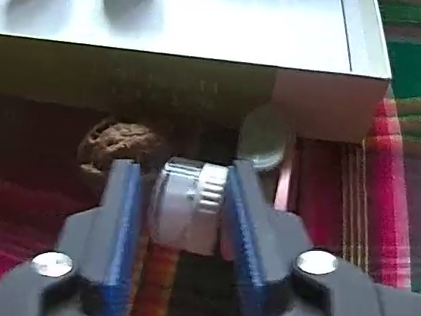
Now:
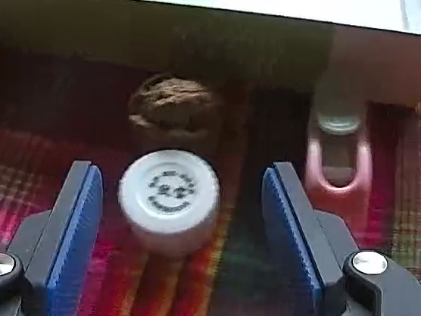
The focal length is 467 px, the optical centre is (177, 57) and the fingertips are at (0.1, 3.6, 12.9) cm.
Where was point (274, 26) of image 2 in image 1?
[217, 70]
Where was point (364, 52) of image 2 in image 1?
[308, 94]
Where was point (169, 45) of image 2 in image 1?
[114, 86]
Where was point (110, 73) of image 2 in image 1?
[57, 114]
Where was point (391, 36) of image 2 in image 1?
[335, 78]
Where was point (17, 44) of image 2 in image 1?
out of view
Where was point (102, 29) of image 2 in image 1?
[46, 70]
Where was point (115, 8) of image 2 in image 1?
[58, 51]
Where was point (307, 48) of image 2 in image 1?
[250, 90]
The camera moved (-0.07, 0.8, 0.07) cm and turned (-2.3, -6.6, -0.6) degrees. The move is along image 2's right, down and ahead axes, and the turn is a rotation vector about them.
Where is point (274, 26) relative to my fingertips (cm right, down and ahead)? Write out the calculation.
In image 1: (217, 70)
Lens distortion: small
Corrected for the turn = (217, 70) rotated by (2.3, 6.6, 0.6) degrees = (272, 52)
Parallax in y = 52 - 26 = 26 px
Pixels from centre = 52 - 57 = -5 px
Depth = (focal length × move down - pixels from centre × move ahead) / parallax = (467 × 0.8 - (-5) × 0.07) / 26 = (373.6 - (-0.35)) / 26 = 373.95 / 26 = 14.4 cm
Right of the camera = (x - centre x) × depth / focal length = (274 - 177) × 14.4 / 467 = 3.0 cm
Down from the camera = (y - centre y) × depth / focal length = (26 - 57) × 14.4 / 467 = -1.0 cm
Offset = (right, down, depth) - fingertips = (3.0, -1.0, 14.4) - (0.1, 3.6, 12.9) = (2.9, -4.6, 1.5) cm
Between the fingers? no
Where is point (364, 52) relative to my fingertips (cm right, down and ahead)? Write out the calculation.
In image 1: (308, 94)
Lens distortion: significant, but it mostly cancels in the depth
Corrected for the turn = (308, 94) rotated by (2.3, 6.6, 0.6) degrees = (368, 78)
Parallax in y = 78 - 52 = 26 px
Pixels from centre = 78 - 57 = 21 px
Depth = (focal length × move down - pixels from centre × move ahead) / parallax = (467 × 0.8 - 21 × 0.07) / 26 = (373.6 - 1.47) / 26 = 372.13 / 26 = 14.3 cm
Right of the camera ≈ 6.1 cm
Down from the camera ≈ -0.2 cm
Offset = (right, down, depth) - fingertips = (6.1, -0.2, 14.3) - (0.1, 3.6, 12.9) = (6.0, -3.8, 1.4) cm
Between the fingers? no
